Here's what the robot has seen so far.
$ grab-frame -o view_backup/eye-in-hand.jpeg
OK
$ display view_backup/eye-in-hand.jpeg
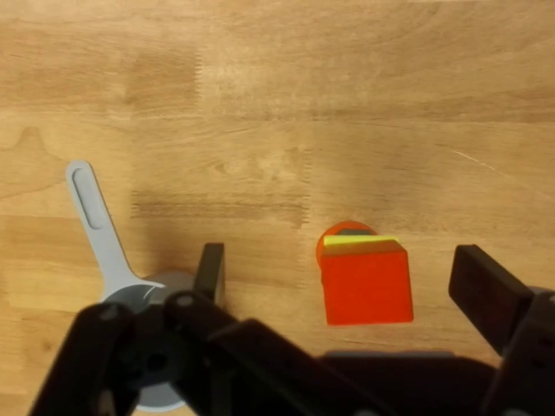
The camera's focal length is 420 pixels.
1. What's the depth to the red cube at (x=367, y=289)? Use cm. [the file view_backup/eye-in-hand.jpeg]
about 16.3 cm
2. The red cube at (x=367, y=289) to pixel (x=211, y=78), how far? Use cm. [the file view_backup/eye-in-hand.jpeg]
about 20.6 cm
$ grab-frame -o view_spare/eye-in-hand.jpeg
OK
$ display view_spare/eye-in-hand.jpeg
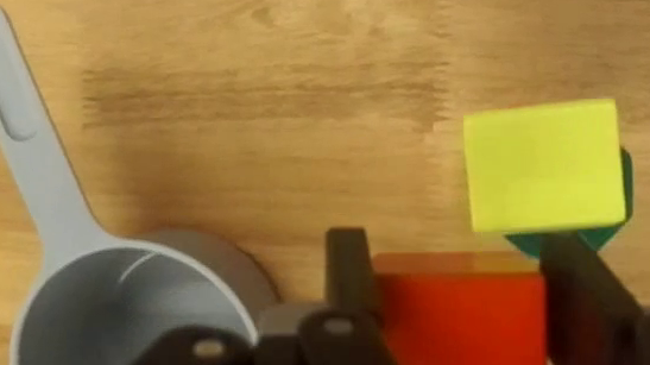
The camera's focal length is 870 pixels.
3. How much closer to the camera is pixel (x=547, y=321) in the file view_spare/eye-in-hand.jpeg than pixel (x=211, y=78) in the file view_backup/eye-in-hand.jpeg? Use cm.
14.2 cm
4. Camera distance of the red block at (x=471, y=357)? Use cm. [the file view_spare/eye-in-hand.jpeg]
about 15.9 cm
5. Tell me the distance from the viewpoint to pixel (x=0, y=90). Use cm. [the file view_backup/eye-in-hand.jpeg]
about 32.7 cm
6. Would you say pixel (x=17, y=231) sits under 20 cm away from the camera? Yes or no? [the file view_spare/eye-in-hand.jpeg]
no
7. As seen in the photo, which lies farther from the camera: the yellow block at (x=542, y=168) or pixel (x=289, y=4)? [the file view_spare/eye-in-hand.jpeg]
pixel (x=289, y=4)
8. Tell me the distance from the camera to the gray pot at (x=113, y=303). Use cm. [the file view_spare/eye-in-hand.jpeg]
about 31.8 cm
